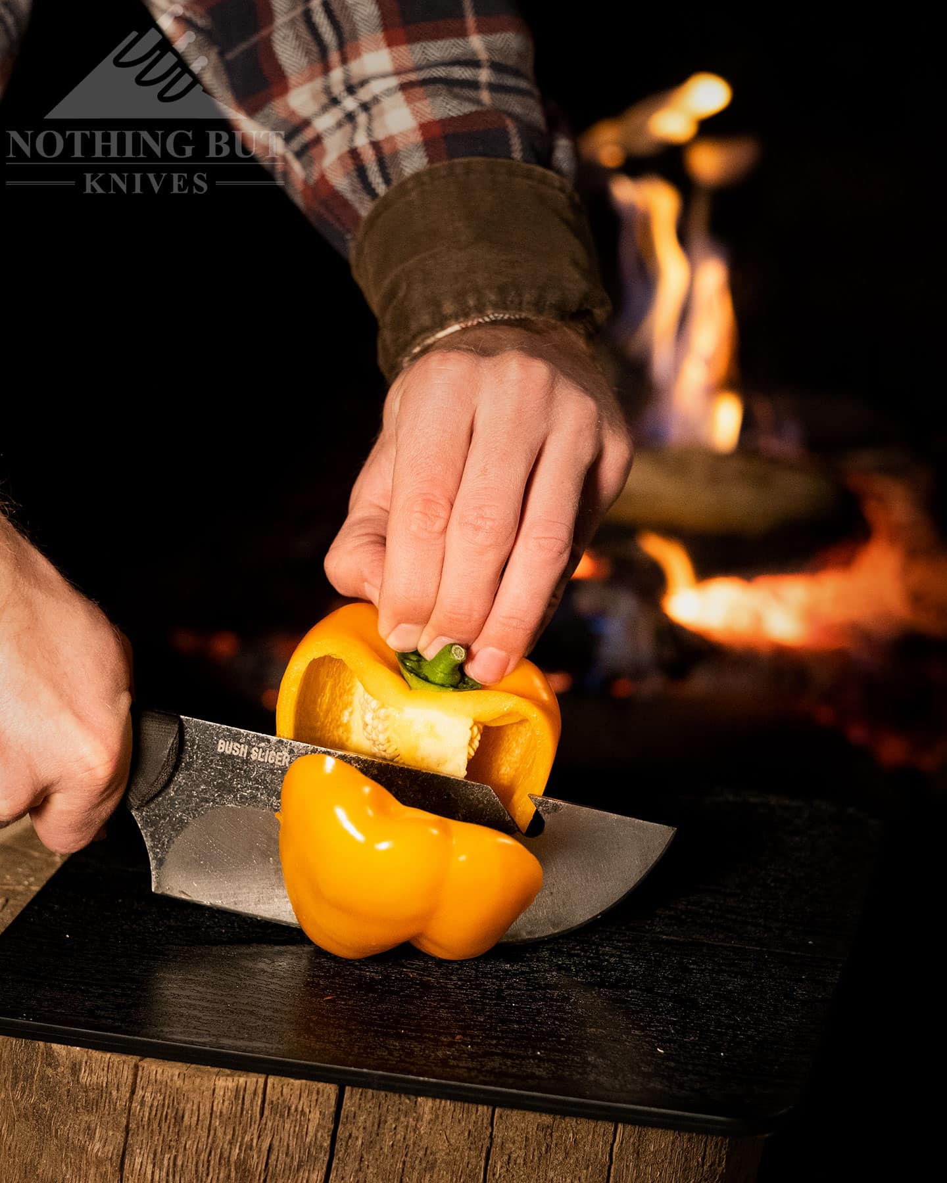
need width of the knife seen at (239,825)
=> 5.8cm
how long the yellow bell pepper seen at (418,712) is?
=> 9.3cm
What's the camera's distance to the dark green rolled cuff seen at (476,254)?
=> 61.7cm
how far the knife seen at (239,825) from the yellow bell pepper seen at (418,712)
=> 6.9cm
